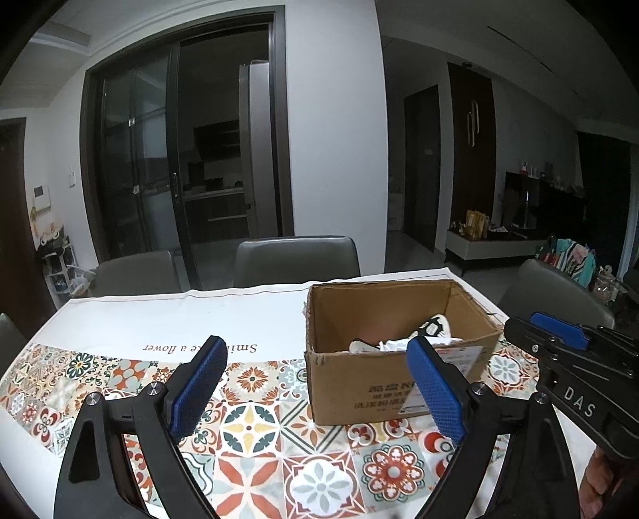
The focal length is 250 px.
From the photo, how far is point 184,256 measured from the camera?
1.517 metres

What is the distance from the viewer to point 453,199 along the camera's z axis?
2225 mm

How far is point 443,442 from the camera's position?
240 millimetres

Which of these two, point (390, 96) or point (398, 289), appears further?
point (390, 96)

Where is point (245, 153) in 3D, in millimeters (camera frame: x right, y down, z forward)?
(-474, -781, 1449)

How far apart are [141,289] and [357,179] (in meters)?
1.230

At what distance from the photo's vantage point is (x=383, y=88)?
1126 mm

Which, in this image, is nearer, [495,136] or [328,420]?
[328,420]

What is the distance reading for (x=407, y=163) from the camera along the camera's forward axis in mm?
3183

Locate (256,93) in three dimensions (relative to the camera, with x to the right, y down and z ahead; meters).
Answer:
(-0.385, -1.137, 1.230)

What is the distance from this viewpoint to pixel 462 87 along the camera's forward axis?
5.550 feet

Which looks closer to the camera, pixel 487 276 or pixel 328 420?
pixel 328 420

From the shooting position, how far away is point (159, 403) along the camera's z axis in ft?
0.211

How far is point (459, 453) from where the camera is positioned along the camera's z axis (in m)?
0.047

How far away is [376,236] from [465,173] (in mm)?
1555

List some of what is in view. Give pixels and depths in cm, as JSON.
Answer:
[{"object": "bench", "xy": [255, 319], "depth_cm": 53.4}]

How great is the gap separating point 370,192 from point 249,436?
1392mm

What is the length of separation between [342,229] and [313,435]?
4.293 feet
